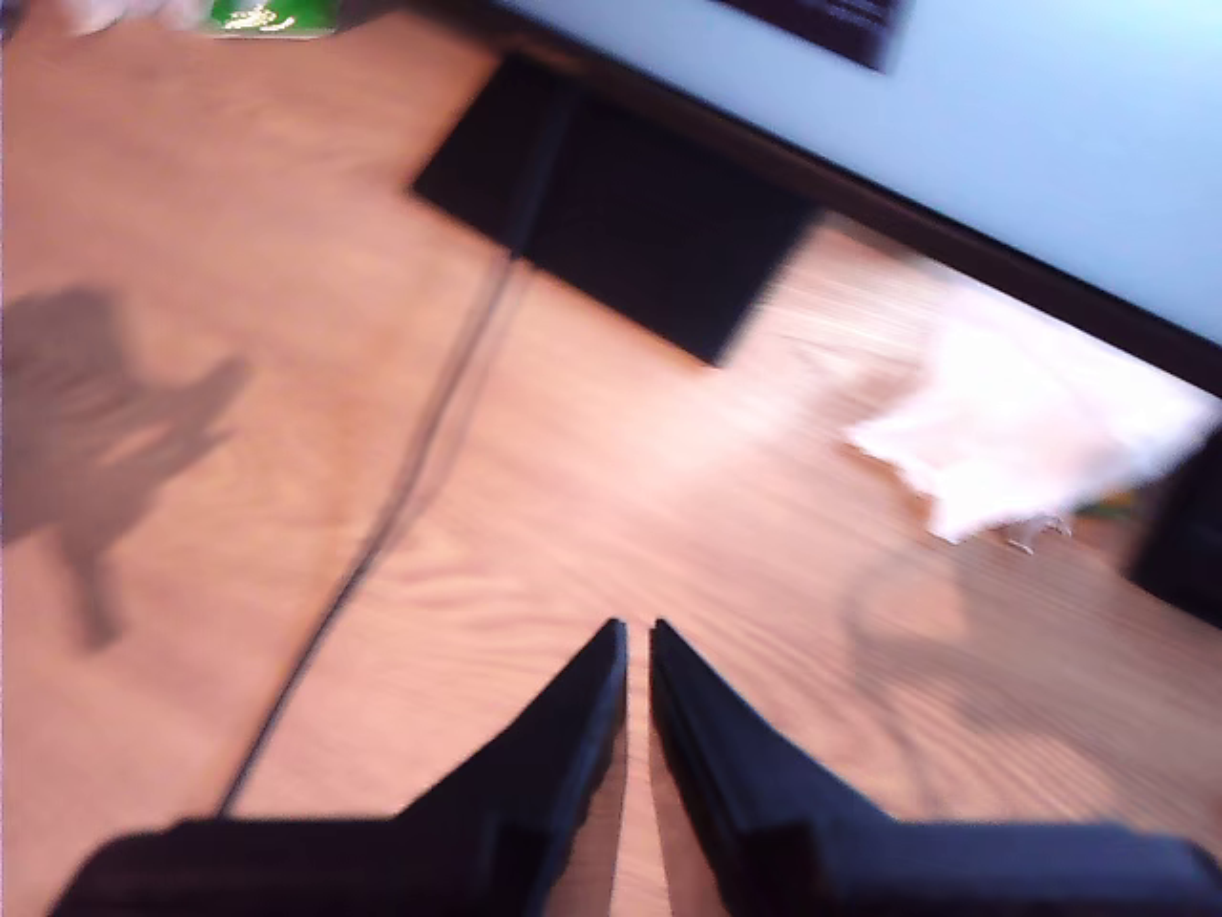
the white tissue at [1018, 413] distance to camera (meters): 0.335
